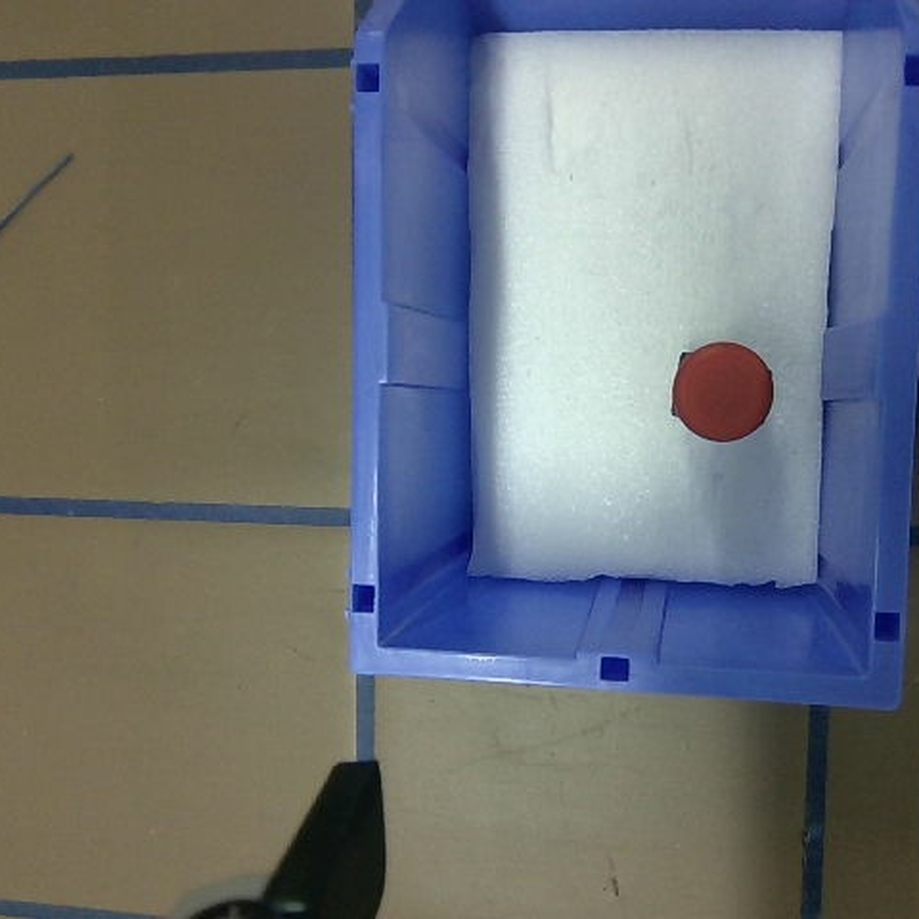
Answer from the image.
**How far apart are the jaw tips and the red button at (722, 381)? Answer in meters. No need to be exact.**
0.20

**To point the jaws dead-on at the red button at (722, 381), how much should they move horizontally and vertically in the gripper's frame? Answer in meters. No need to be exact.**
0.04 to the right and 0.07 up

